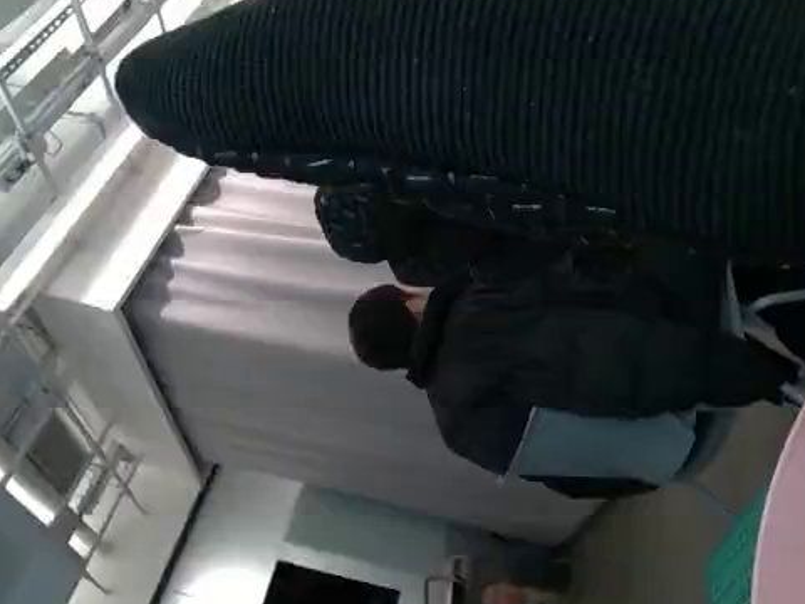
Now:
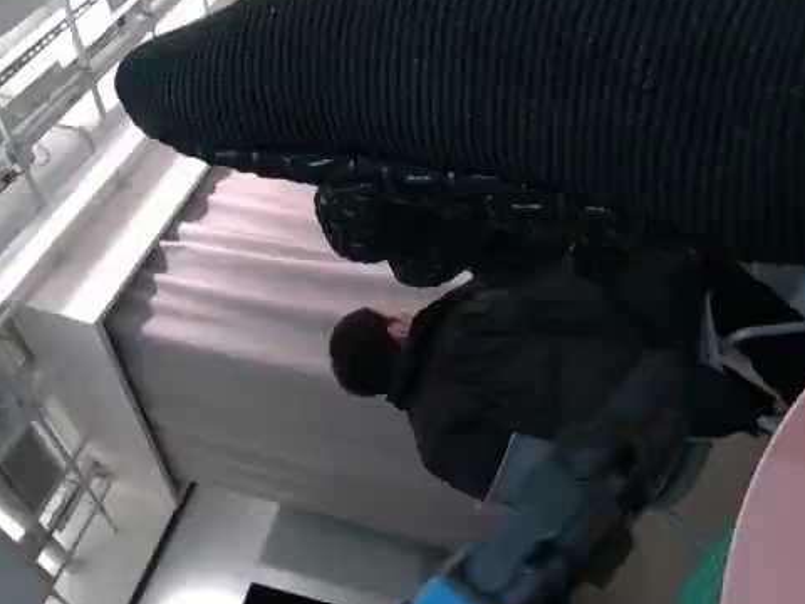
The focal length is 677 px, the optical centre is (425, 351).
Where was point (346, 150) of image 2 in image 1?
on the gripper
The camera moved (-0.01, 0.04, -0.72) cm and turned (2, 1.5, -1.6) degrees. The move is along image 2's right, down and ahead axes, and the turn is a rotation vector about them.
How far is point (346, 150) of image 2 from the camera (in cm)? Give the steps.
Match in image 1: it moves with the camera, so can't triangulate
Estimated depth ≈ 8.2 cm
